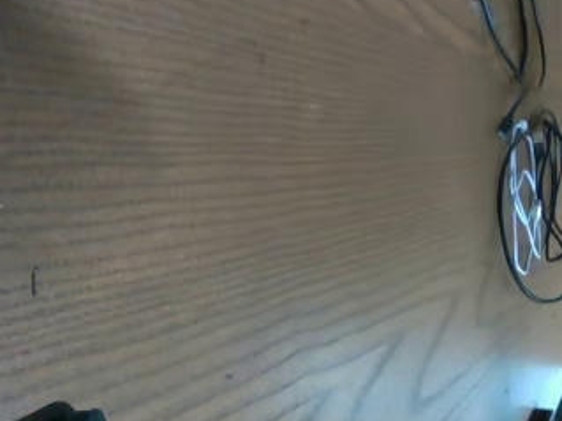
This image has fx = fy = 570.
1. At what distance from the camera does the surface at (557, 154) appear?
about 0.786 metres
2. At what distance from the camera does the surface at (305, 300) appear?
about 0.246 metres
3. At what distance from the camera does the surface at (346, 374) appear?
about 0.270 metres
4. At what distance from the camera does the surface at (464, 20) appear?
about 0.444 metres
5. At what distance from the camera does the surface at (245, 381) appear?
about 0.211 metres
6. At what distance from the camera does the surface at (293, 330) appear?
about 0.237 metres
7. What's the z-distance of the surface at (539, 323) from the camera?
about 0.660 metres
